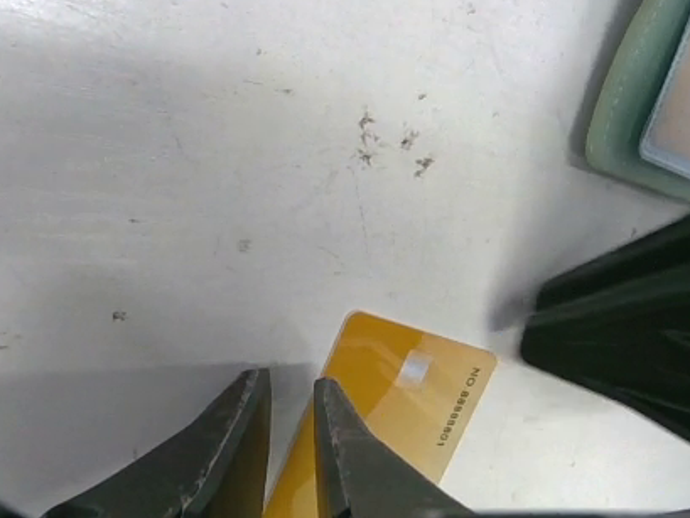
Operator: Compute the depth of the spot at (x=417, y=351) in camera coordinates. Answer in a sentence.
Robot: The spot at (x=417, y=351) appears at a camera distance of 170 millimetres.
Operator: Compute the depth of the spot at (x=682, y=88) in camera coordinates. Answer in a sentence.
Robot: The spot at (x=682, y=88) appears at a camera distance of 174 millimetres.
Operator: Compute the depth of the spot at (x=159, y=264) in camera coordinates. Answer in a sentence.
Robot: The spot at (x=159, y=264) appears at a camera distance of 130 millimetres.
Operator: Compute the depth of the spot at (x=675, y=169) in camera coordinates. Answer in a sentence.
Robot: The spot at (x=675, y=169) appears at a camera distance of 183 millimetres.
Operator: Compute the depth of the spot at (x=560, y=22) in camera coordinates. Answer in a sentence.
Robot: The spot at (x=560, y=22) appears at a camera distance of 163 millimetres.
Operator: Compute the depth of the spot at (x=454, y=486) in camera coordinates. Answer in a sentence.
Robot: The spot at (x=454, y=486) appears at a camera distance of 193 millimetres.
